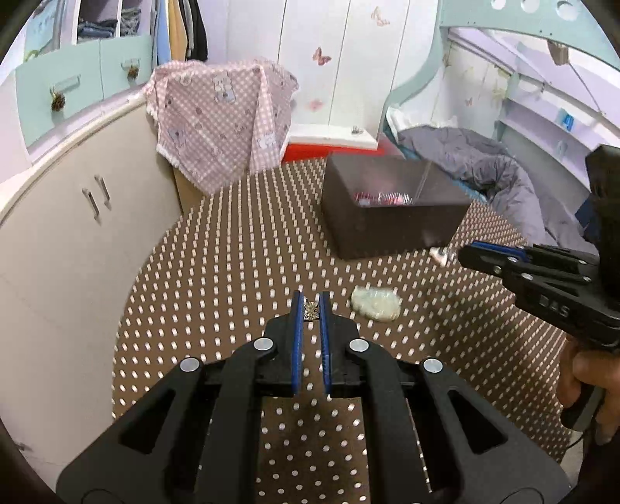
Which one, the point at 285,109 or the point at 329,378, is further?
the point at 285,109

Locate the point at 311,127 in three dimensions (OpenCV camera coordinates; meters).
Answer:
(0.003, -0.731, 1.451)

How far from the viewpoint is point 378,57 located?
3.929ft

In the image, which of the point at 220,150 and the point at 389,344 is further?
the point at 220,150

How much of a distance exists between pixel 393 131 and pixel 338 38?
72.4 cm

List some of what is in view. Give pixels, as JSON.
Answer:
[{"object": "small metal charm", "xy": [310, 311]}]

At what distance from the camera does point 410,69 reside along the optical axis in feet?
4.08

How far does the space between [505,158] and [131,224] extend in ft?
5.20

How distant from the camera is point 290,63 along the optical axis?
1216mm

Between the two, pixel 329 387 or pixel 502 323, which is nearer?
pixel 329 387

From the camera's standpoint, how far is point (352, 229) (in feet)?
0.65

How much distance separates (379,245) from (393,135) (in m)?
1.42

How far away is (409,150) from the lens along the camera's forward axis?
1253 millimetres

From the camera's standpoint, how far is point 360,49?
3.805 feet

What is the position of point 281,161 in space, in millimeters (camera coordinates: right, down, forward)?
(-172, -458, 1350)

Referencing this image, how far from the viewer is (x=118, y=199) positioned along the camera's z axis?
581 millimetres

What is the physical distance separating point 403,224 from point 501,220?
289 mm

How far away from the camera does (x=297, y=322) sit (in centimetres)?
9.5
